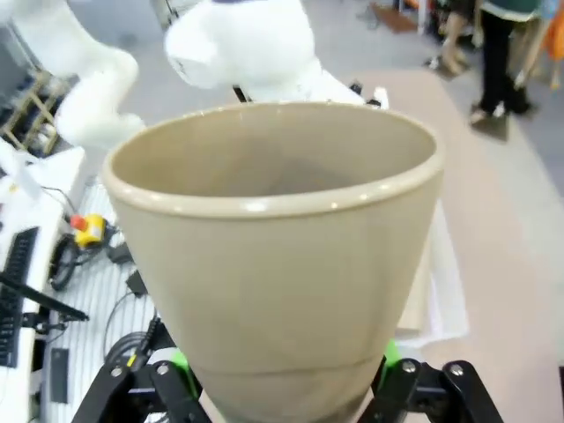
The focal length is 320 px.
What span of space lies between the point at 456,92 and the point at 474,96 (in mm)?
138

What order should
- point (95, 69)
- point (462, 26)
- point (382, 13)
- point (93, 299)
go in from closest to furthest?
point (95, 69) < point (93, 299) < point (462, 26) < point (382, 13)

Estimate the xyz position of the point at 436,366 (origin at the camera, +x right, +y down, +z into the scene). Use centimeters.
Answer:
(21.8, 20.3, 38.6)

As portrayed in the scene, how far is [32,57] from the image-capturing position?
7.145ft

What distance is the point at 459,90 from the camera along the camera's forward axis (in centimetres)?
186.6

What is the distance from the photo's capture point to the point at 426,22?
7.108 ft

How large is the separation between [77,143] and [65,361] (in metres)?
0.54

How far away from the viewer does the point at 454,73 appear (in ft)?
6.46

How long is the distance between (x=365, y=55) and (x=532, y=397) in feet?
8.03

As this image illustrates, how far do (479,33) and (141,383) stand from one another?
6.289 feet

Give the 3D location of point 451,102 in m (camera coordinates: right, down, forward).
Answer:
(0.396, -0.282, 0.642)

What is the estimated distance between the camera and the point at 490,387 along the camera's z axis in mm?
349

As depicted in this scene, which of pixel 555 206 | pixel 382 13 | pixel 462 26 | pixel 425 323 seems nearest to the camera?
pixel 425 323

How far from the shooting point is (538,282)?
40.5cm

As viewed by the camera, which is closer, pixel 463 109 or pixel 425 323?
pixel 425 323

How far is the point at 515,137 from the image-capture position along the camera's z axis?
157.1 cm

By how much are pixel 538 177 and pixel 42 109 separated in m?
3.82

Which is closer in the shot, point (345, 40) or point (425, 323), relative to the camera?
point (425, 323)

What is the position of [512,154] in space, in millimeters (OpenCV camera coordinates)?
(1355, -404, 1517)

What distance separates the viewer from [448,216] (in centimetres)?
50.1

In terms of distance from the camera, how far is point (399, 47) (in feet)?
7.28

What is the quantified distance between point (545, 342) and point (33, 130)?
330.8 cm
